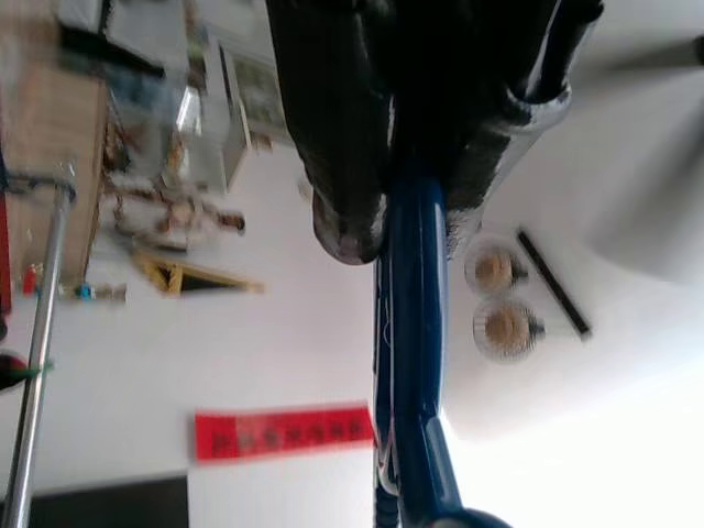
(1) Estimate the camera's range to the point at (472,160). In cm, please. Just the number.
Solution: 6.7
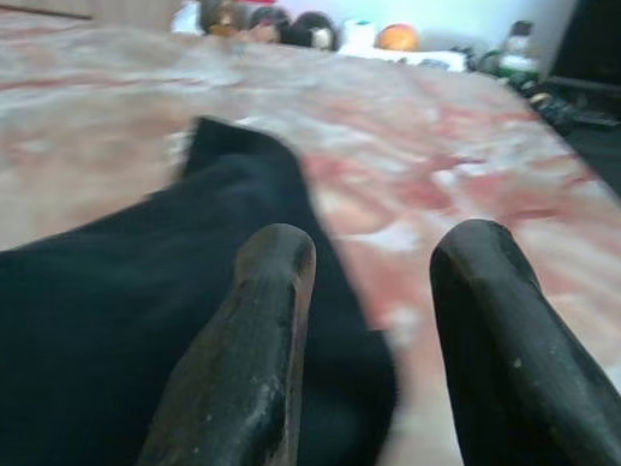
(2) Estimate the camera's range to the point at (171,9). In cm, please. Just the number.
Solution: 93.0
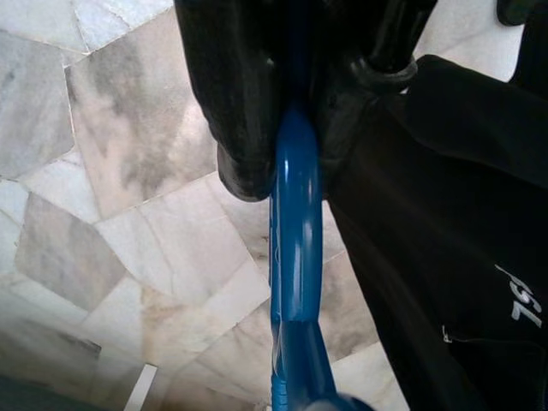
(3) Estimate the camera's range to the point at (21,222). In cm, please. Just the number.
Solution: 80.6
